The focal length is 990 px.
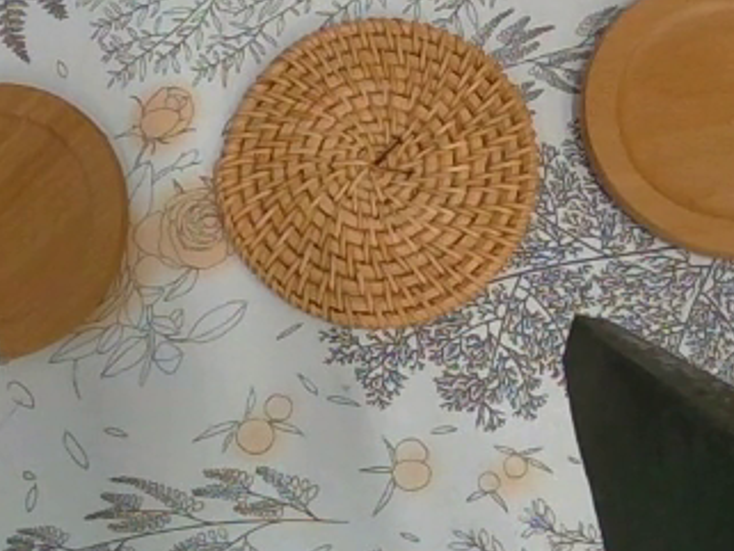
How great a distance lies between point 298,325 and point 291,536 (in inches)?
2.44

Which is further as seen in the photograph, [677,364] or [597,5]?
[597,5]

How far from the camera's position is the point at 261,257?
0.301 m

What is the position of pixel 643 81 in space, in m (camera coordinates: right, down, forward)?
(0.085, -0.060, 0.308)

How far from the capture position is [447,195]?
303 millimetres

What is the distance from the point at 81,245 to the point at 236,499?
0.091 meters

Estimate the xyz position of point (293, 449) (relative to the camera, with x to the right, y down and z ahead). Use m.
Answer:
(-0.023, 0.052, 0.297)

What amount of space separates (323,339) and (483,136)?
80mm

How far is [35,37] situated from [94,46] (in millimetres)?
21

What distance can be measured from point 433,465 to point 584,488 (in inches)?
1.72

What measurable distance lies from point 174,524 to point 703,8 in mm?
227

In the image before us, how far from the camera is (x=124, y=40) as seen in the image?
1.043ft

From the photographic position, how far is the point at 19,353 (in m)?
0.297

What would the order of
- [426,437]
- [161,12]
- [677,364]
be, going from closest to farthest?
1. [677,364]
2. [426,437]
3. [161,12]

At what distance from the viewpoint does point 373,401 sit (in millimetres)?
299

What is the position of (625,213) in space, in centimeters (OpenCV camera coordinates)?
(7.8, -1.9, 30.7)

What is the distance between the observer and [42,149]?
0.306 meters

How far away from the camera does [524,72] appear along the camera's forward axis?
31.5 cm

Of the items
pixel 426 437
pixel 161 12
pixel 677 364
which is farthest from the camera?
pixel 161 12

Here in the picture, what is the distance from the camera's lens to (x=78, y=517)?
11.61 inches

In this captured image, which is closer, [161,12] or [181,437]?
[181,437]

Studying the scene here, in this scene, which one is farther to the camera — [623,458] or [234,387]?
[234,387]

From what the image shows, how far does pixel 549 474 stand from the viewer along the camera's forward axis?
29.5 centimetres
